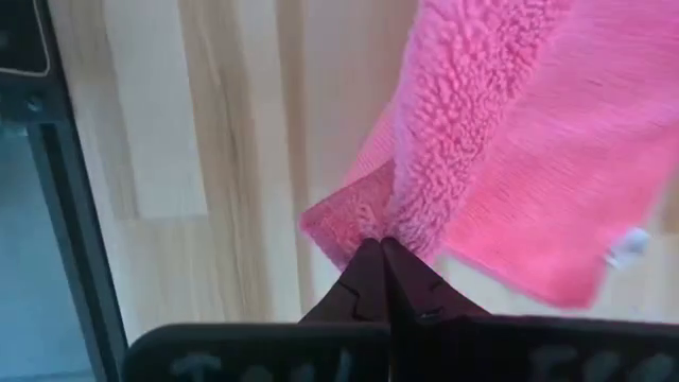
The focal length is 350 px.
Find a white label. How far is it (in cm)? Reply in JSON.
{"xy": [630, 246], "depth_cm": 20.5}
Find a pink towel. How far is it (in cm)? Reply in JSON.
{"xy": [395, 225], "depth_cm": 12.5}
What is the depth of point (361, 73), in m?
0.167
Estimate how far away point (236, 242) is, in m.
0.181
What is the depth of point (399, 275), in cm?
7.8
